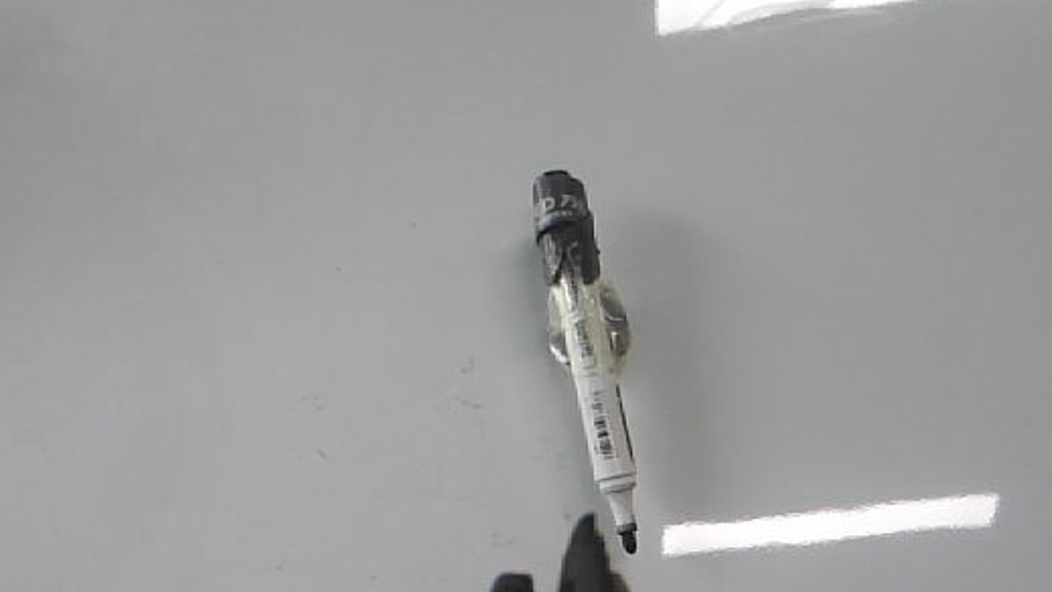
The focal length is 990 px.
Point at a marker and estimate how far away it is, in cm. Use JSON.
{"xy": [586, 311], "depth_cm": 34.2}
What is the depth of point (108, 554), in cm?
36.0
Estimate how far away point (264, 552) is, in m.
0.358
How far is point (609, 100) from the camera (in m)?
0.390
